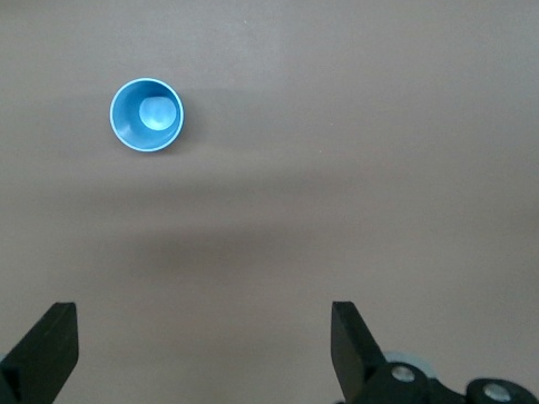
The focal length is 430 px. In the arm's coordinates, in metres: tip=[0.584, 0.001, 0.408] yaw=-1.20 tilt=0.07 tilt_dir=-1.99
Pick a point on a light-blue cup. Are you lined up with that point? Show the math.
Light-blue cup: pixel (147, 115)
Spot straight below the gripper: (209, 151)
Offset right in the picture ≈ -0.078 m
Offset up in the picture ≈ 0.052 m
Picture right, in the arm's axes = (cos(yaw), sin(yaw)) = (cos(-1.20), sin(-1.20)) = (0.362, -0.932)
Picture up, in the arm's axes = (-sin(yaw), cos(yaw)) = (0.932, 0.362)
Move = offset right × picture right + offset up × picture up = -0.078 × (0.362, -0.932) + 0.052 × (0.932, 0.362) = (0.020, 0.092) m
New position = tip + move = (0.584, 0.001) + (0.020, 0.092) = (0.604, 0.093) m
Length of the move = √(0.020² + 0.092²) = 0.094 m
Lined up (within 0.02 m)? 0.094 ≥ 0.02, so no
